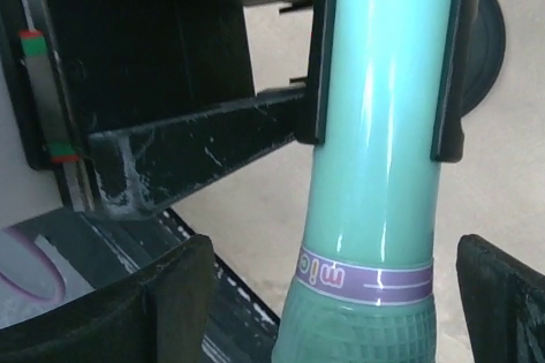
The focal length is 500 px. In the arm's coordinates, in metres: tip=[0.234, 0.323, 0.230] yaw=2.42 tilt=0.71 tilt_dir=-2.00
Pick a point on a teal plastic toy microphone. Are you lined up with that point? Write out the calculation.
Teal plastic toy microphone: at (354, 360)
Going straight down, the gripper lands at: (335, 243)
Error right in the picture ≈ 0.015 m
Error up in the picture ≈ -0.014 m
Picture right, in the arm's axes = (cos(yaw), sin(yaw)) = (cos(2.42), sin(2.42)) = (-0.751, 0.661)
Picture up, in the arm's axes = (-sin(yaw), cos(yaw)) = (-0.661, -0.751)
Move = error right * picture right + error up * picture up = 0.015 * (-0.751, 0.661) + (-0.014) * (-0.661, -0.751) = (-0.002, 0.020) m
New position = tip + move = (0.234, 0.323) + (-0.002, 0.020) = (0.232, 0.343) m
Length of the move = sqrt((-0.002)^2 + 0.020^2) = 0.02010 m
Lined up (within 0.02 m)? 0.02010 >= 0.02, so no
